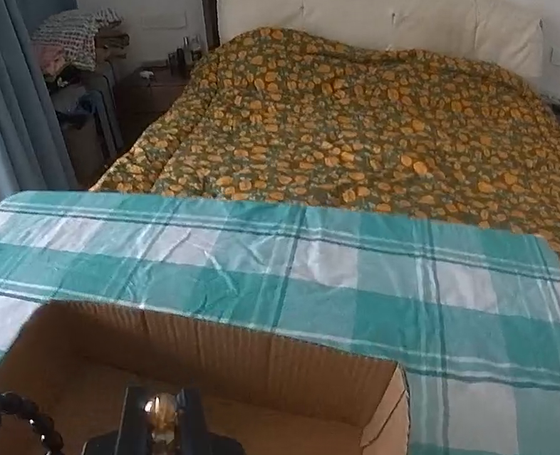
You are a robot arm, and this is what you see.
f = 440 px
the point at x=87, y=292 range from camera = 0.461 m
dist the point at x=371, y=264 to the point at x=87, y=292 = 0.334 m
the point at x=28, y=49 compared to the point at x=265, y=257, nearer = the point at x=265, y=257
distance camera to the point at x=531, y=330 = 0.431 m
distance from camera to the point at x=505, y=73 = 1.826 m
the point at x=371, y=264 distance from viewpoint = 0.514 m
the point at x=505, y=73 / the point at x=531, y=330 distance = 1.833 m
